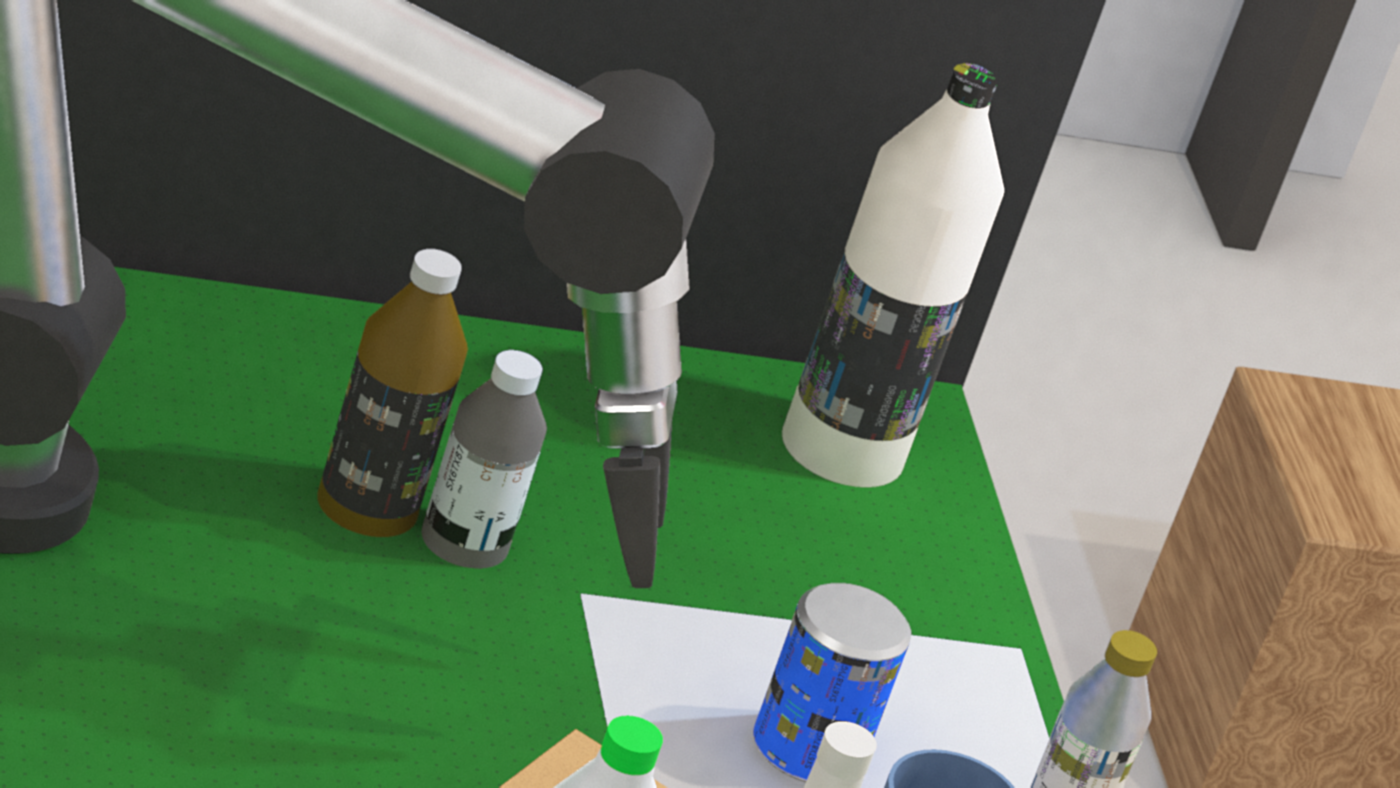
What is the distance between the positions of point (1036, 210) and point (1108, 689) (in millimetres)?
2577

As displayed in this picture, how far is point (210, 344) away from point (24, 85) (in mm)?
428

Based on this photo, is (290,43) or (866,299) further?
(866,299)

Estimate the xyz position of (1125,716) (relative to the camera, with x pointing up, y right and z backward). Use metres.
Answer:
(-0.200, 0.263, -3.025)

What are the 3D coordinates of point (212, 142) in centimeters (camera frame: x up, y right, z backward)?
(17.1, -33.1, -332.0)

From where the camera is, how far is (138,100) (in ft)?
10.798

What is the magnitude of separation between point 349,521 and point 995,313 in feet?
7.449

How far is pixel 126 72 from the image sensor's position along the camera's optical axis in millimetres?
3277

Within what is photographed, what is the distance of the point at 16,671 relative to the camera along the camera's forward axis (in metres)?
2.960

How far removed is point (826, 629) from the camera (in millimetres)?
3030

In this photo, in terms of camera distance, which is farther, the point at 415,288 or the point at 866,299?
the point at 866,299

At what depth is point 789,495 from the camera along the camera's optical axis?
10.949ft

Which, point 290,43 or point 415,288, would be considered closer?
point 290,43

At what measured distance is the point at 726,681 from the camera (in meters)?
3.145

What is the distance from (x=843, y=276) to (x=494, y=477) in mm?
319

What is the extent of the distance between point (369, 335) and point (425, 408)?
59mm

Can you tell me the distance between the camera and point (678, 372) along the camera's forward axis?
116.79 inches

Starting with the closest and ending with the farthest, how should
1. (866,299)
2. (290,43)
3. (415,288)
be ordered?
(290,43)
(415,288)
(866,299)

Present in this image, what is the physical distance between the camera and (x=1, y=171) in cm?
292.5

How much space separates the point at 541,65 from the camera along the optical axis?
10.901ft

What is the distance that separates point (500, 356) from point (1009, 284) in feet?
7.712

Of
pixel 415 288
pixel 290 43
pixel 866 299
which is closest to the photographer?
pixel 290 43

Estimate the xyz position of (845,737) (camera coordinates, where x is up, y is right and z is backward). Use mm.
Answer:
(-193, 82, -2741)
